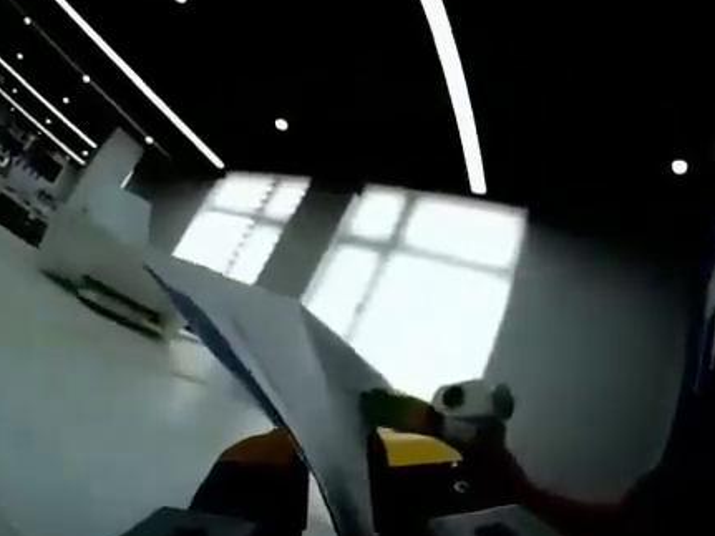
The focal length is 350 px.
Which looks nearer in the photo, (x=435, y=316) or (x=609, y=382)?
(x=609, y=382)

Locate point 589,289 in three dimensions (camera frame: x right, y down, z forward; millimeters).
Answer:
(1814, 164, 2286)

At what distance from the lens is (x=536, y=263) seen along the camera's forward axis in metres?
2.571

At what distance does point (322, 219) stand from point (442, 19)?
2.476 metres

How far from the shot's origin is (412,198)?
3337mm

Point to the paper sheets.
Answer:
(271, 352)

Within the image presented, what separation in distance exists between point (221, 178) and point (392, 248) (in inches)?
121.04

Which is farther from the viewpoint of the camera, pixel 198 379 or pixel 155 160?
pixel 155 160

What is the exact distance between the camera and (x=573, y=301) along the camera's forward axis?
90.74 inches

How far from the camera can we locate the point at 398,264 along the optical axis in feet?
9.919

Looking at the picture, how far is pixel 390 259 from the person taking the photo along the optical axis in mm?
3082

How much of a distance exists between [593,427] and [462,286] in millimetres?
1525

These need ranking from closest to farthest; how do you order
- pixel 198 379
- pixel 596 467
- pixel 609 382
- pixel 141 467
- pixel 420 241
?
pixel 141 467
pixel 198 379
pixel 596 467
pixel 609 382
pixel 420 241

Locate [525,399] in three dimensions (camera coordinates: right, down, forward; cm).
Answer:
(118.3, 90.5, 212.4)

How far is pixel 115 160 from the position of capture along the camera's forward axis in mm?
4496

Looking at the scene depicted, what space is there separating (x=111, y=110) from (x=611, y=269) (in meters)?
6.871

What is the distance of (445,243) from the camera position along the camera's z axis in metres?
2.967

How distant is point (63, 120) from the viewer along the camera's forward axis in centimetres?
414.6
